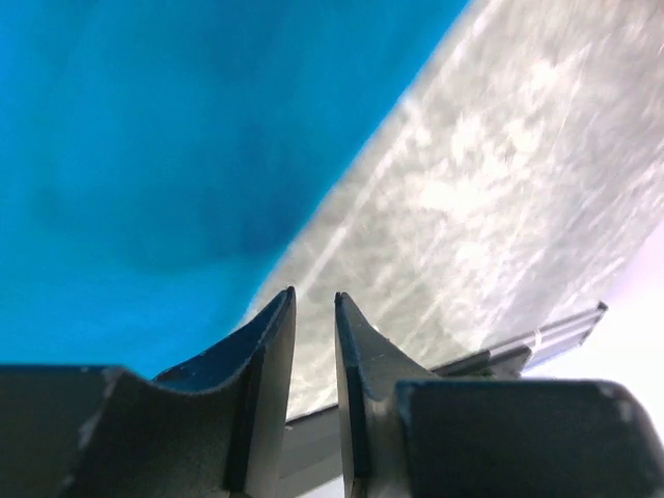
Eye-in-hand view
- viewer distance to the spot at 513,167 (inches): 9.8
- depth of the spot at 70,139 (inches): 4.6
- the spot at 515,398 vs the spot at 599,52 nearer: spot at 515,398
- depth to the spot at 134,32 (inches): 4.3
